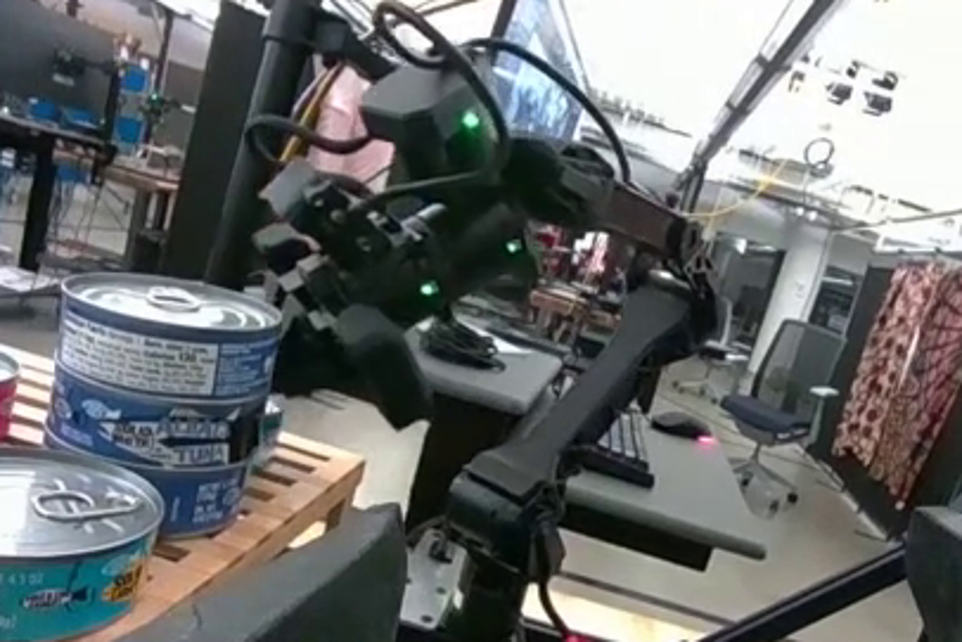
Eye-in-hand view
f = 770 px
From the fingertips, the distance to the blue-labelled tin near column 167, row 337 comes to 26.3 cm.
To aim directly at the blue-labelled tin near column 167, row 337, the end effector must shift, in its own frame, down.
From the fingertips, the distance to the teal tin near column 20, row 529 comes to 23.5 cm.
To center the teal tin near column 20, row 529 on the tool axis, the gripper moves 19.3 cm left and 6.5 cm down.
